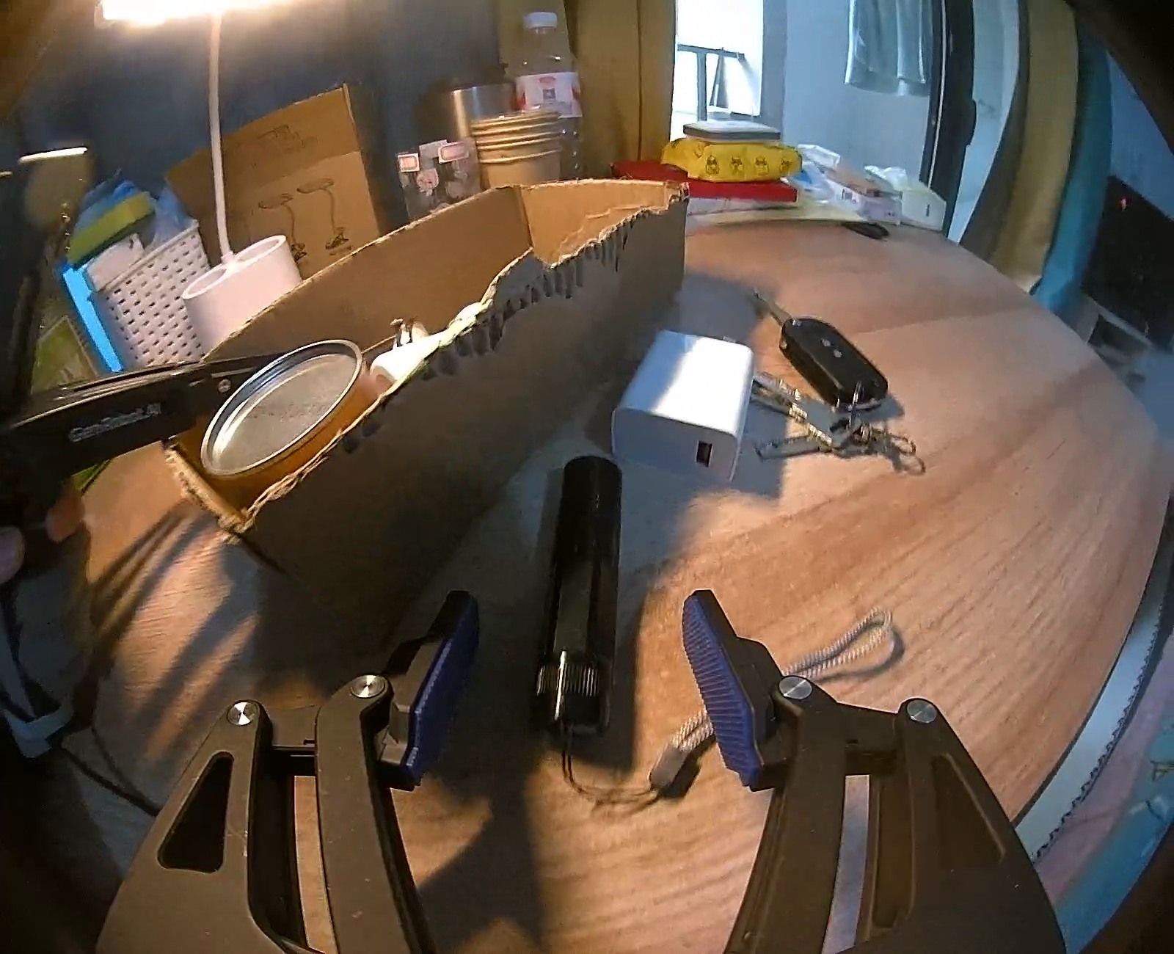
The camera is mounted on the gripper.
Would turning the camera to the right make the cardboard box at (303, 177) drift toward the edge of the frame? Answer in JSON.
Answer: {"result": "yes"}
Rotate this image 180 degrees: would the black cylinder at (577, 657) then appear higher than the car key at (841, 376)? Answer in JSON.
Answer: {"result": "yes"}
